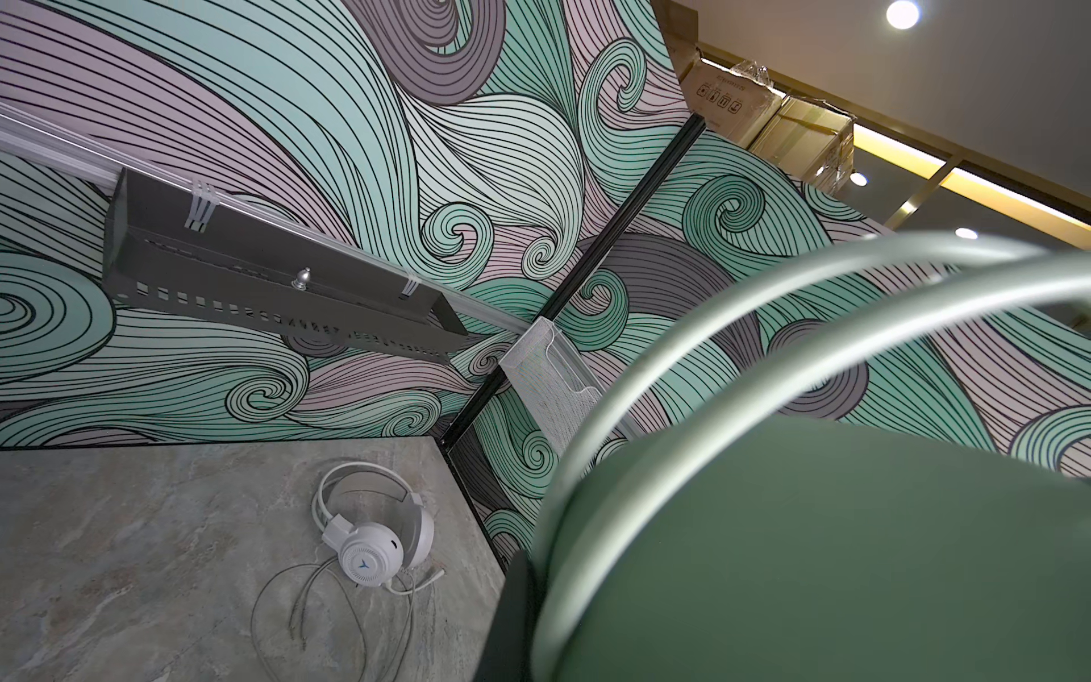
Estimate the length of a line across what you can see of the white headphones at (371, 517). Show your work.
Real size ≈ 17.2 cm
Edge pixels: (327, 544), (415, 492)
Size in the image = √((415 - 327)² + (544 - 492)²) = 102 px
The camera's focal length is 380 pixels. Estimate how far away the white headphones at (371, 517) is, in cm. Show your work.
Distance = focal length × real size / size in the image = 380 × 17.2 / 102 = 64.1 cm
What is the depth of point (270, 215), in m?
0.480
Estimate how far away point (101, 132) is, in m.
0.371
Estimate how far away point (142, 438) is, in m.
0.580
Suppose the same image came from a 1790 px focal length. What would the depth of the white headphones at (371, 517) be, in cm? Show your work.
Distance = focal length × real size / size in the image = 1790 × 17.2 / 102 = 301.8 cm
